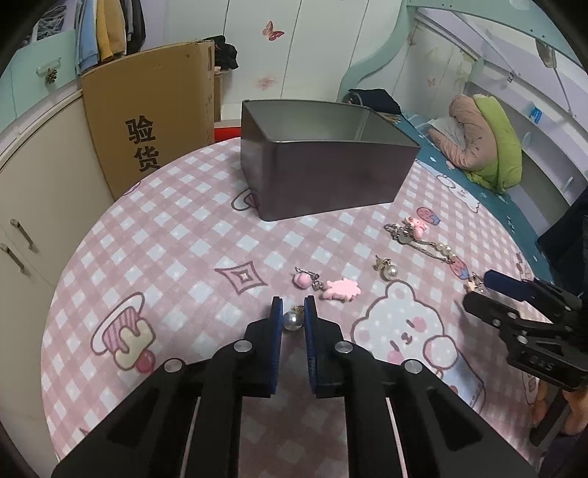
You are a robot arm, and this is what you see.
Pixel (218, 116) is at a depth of 98 centimetres.
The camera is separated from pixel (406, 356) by 12 centimetres.
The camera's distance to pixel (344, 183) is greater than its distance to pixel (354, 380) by 11 centimetres.
